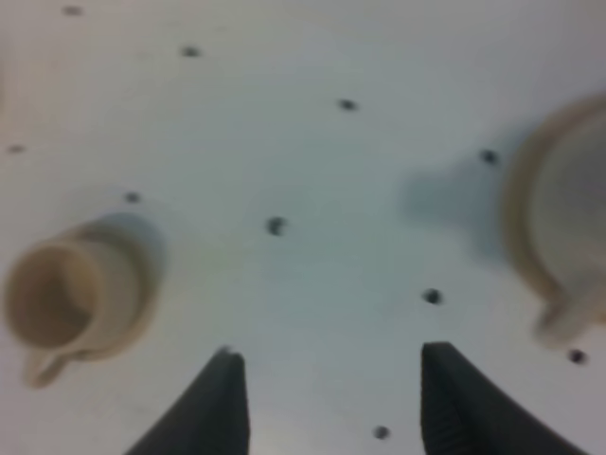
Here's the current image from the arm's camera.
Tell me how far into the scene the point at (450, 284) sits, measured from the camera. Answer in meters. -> Somewhere near 0.280 meters.
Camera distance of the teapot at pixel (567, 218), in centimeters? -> Around 22.3 centimeters.
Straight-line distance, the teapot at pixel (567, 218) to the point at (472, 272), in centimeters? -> Somewhere around 6.4 centimeters.
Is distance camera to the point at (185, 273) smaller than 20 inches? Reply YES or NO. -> YES
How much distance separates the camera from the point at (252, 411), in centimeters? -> Maybe 29.2 centimeters.
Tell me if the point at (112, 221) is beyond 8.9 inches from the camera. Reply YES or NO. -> YES
